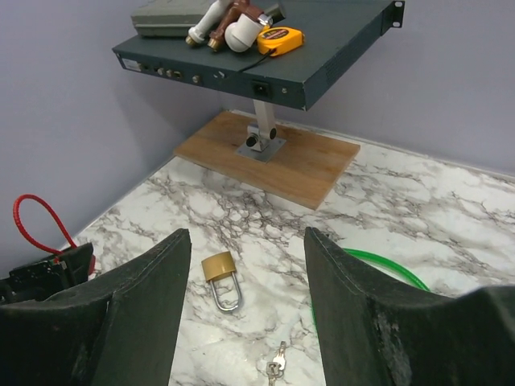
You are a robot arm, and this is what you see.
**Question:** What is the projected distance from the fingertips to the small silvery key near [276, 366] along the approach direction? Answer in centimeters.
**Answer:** 2.1

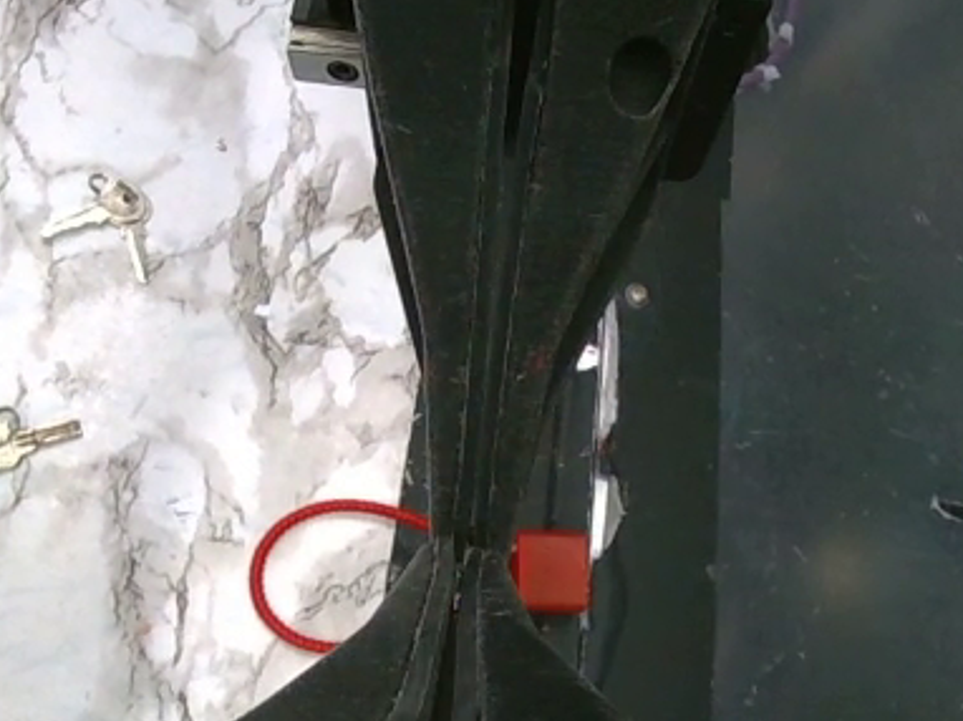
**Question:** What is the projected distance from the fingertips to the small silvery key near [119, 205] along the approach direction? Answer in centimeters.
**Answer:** 27.3

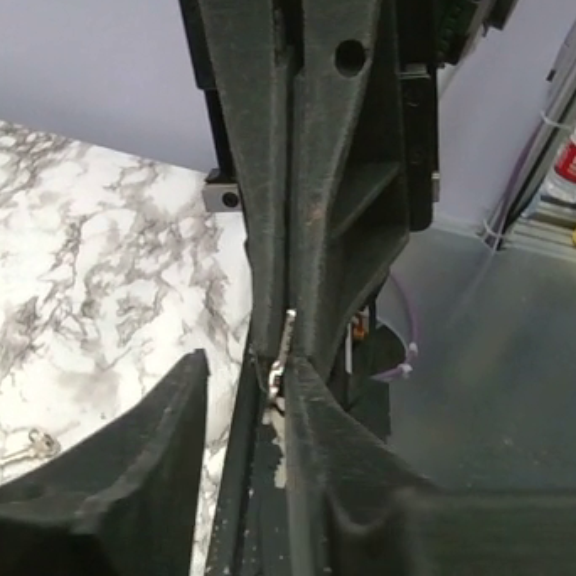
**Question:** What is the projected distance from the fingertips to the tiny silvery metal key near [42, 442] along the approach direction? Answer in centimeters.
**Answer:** 16.0

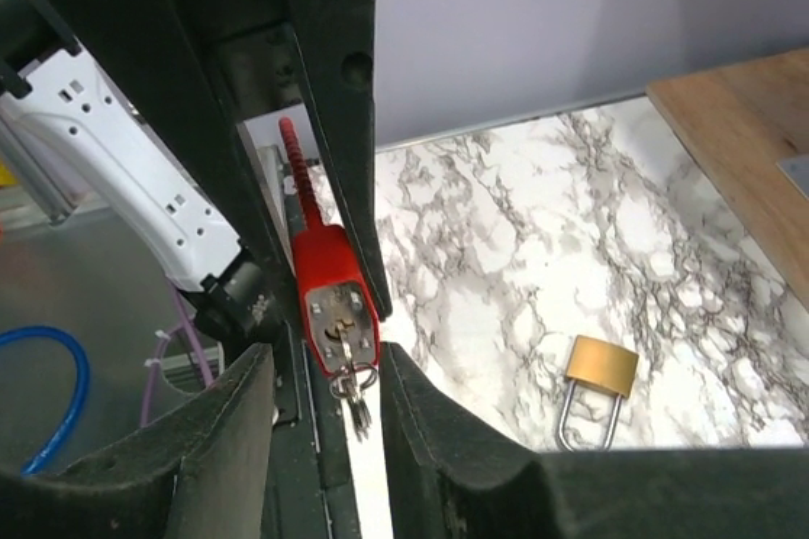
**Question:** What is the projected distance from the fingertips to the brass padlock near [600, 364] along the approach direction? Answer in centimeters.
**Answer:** 19.2

